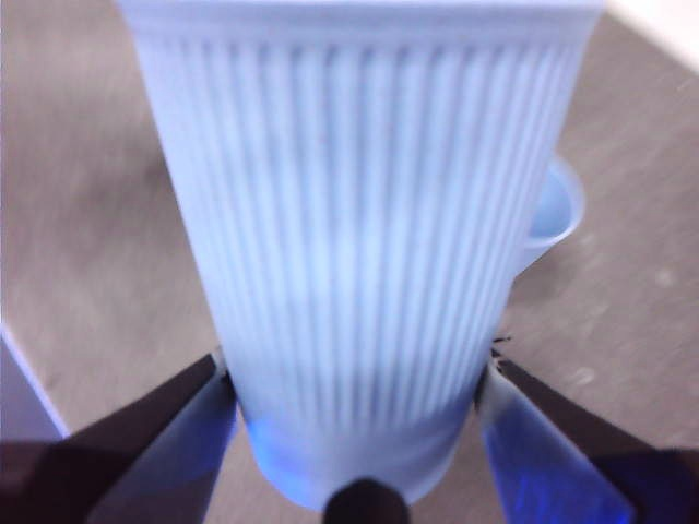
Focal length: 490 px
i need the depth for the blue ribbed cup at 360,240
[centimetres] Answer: Roughly 6.9 cm.
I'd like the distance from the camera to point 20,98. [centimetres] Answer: Its depth is about 40.1 cm.
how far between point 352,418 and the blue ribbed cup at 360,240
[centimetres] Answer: Around 4.1 cm.
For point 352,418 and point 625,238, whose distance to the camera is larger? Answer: Point 625,238 is the more distant one.
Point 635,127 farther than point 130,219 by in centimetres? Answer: by 16.8 cm
